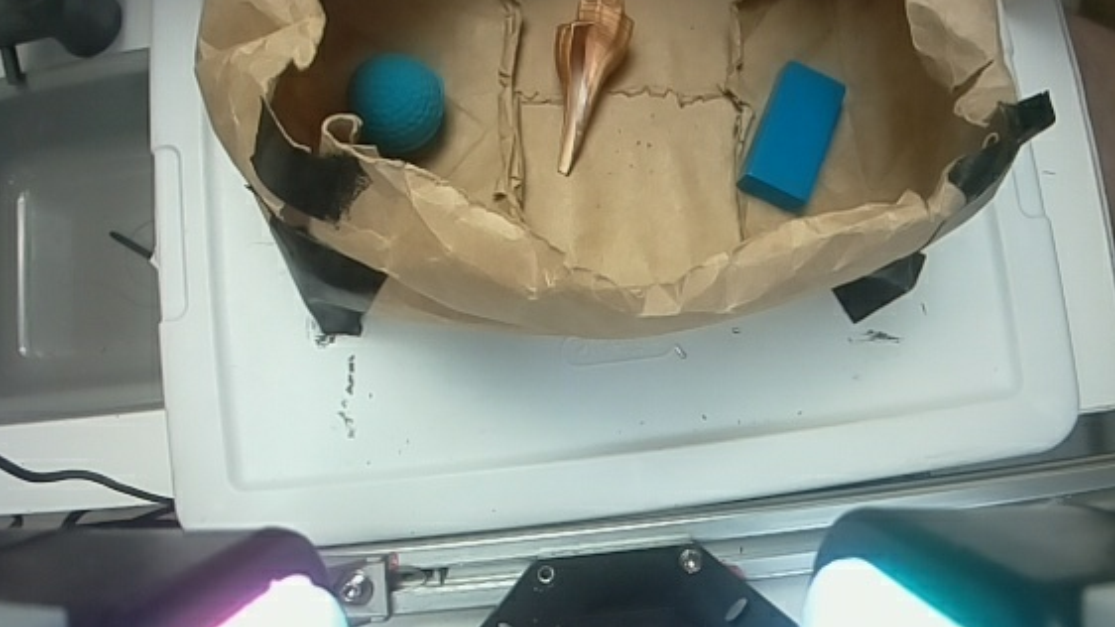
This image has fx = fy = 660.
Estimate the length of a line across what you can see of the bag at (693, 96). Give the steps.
Physical size ≈ 24.9 cm
Edge pixels: (205, 96), (1014, 96)
Size in the image = 1014 − 205 = 809 px
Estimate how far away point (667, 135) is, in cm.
30.3
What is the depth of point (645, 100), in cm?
30.5
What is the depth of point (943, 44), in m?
0.20
